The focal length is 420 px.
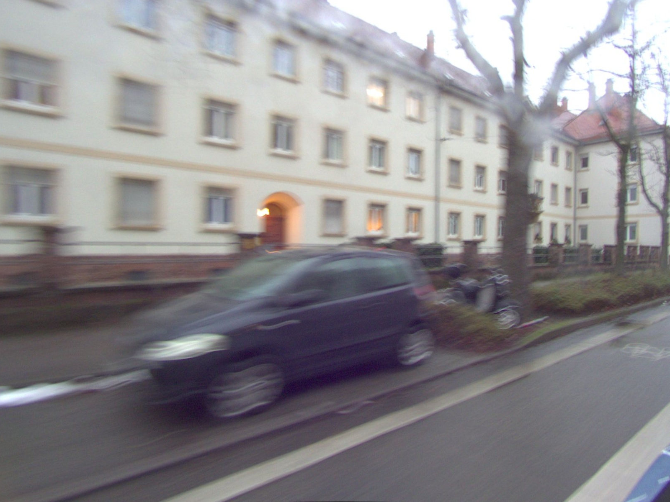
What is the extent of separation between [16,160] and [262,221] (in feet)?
25.5

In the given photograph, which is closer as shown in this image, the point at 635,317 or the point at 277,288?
the point at 277,288

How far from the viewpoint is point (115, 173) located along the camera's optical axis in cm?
1284

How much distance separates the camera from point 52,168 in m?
11.8

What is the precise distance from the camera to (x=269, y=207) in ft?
61.7

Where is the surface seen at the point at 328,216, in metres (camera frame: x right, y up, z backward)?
(-0.30, 1.48, -18.29)

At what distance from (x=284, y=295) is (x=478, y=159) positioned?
23865 mm

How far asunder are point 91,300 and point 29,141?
23.2 feet

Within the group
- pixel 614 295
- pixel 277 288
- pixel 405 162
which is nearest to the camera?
pixel 277 288

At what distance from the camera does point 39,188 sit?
11842 millimetres

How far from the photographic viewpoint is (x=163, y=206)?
1380cm

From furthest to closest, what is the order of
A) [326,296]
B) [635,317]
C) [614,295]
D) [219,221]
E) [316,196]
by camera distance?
[316,196] > [219,221] > [614,295] > [635,317] > [326,296]

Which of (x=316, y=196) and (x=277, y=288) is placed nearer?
(x=277, y=288)

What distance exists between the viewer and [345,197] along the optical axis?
61.2 feet

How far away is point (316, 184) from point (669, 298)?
12716 millimetres

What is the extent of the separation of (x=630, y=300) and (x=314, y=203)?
11.4 metres

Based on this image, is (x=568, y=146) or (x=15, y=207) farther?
(x=568, y=146)

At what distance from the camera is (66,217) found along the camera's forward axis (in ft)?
39.7

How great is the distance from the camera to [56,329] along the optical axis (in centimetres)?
679

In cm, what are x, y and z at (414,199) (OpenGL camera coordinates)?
(419, 258, -2167)

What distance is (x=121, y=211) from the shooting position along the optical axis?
43.0 ft

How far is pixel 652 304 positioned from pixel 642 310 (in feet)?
3.65

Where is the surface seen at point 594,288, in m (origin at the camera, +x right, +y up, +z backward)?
(6.34, -0.87, -10.05)
